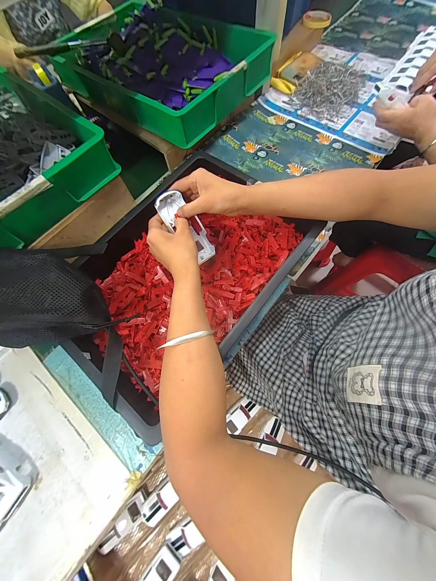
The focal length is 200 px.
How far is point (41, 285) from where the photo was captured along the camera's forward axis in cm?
28.3

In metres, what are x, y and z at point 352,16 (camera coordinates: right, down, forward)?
(0.510, -1.040, 0.756)

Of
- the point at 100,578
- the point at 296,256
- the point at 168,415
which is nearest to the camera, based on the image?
the point at 168,415

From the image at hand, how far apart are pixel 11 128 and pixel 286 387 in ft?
2.854

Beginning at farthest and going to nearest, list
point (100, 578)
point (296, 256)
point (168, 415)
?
point (100, 578)
point (296, 256)
point (168, 415)

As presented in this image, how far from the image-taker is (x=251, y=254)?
16.01 inches

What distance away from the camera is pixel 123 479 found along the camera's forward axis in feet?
1.040

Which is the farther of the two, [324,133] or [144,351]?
[324,133]

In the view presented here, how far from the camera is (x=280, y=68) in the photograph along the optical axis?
2.028ft

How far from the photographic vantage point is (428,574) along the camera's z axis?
8.8 centimetres

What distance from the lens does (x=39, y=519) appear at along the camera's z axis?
0.306 meters

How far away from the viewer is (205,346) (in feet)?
0.832

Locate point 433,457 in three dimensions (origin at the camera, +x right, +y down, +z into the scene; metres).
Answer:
(0.144, 0.111, 0.133)

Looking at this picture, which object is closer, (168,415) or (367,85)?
(168,415)

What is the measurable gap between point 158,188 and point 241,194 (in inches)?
7.54

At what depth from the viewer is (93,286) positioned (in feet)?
1.016

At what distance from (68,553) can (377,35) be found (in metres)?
1.564

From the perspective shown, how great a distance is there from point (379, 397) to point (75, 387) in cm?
46.3

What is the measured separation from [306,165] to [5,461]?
2.817ft

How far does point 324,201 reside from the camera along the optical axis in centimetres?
31.0

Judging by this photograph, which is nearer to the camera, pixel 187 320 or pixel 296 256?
pixel 187 320

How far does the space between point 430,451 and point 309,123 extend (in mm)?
753

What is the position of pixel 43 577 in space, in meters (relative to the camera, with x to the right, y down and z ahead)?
(-0.248, 0.410, 0.285)
